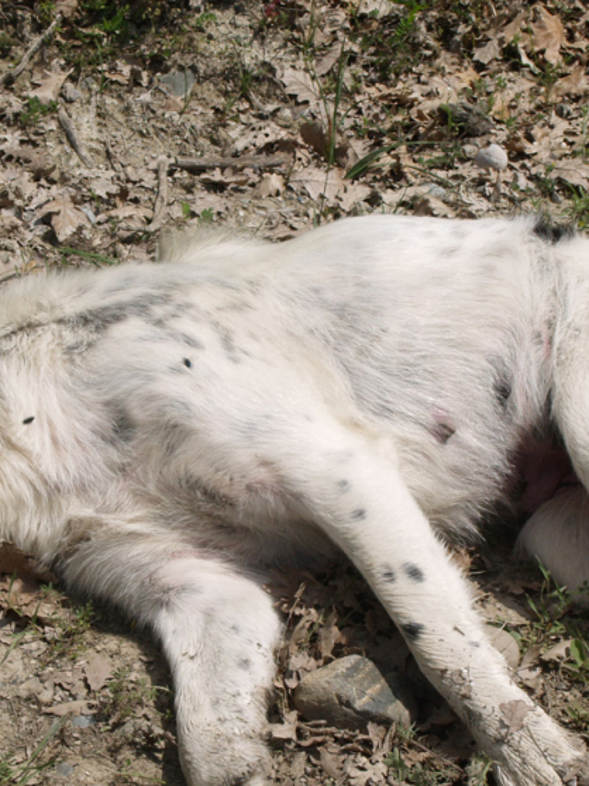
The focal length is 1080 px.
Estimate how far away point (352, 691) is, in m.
3.398
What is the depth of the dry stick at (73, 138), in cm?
555.1
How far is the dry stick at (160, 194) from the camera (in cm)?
534.4
